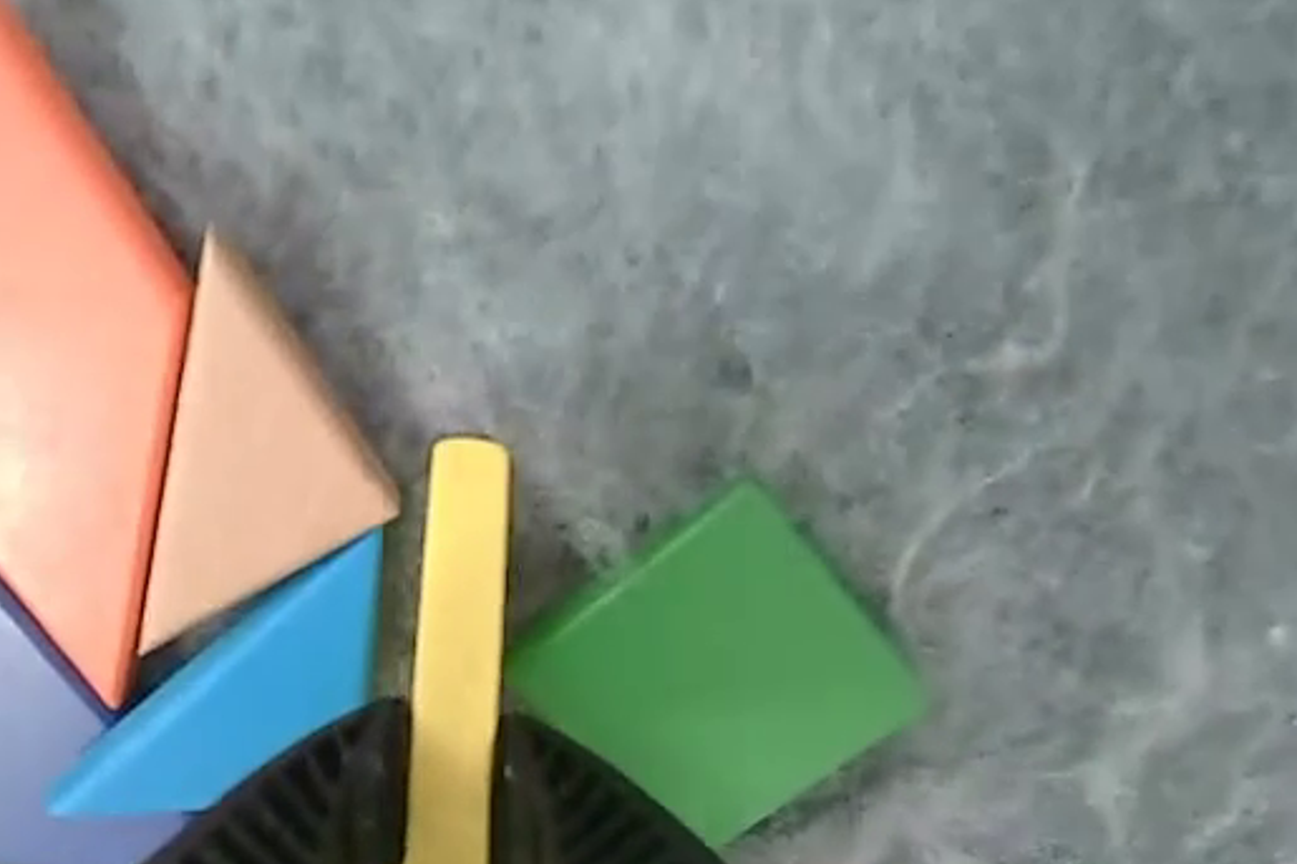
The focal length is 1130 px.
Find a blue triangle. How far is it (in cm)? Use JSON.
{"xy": [243, 706], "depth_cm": 12.8}
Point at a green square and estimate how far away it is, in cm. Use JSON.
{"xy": [716, 663], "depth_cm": 13.0}
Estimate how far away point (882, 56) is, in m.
0.113
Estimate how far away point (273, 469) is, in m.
0.120
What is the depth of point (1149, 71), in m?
0.113
